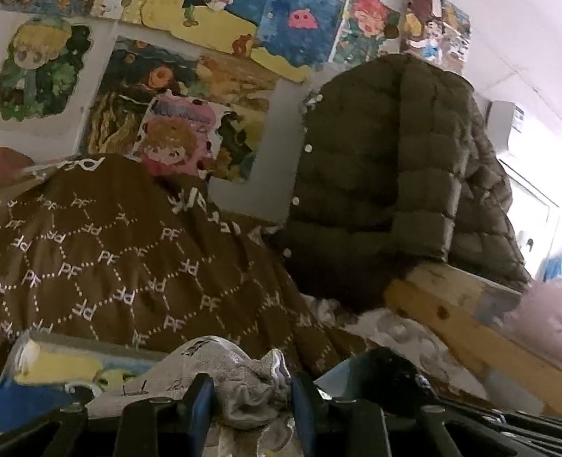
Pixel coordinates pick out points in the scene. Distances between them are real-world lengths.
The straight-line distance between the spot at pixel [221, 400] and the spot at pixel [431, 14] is 1.71m.
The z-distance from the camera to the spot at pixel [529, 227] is 1.90m.
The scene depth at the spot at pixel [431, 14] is 1.42m.
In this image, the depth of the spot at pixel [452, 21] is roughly 1.46m.
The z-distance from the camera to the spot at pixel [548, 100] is 1.82m.
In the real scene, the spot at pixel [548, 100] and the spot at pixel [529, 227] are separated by 0.72m, point to point.
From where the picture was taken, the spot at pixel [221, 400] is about 0.14m away.
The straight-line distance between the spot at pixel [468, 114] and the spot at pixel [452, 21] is 0.87m.
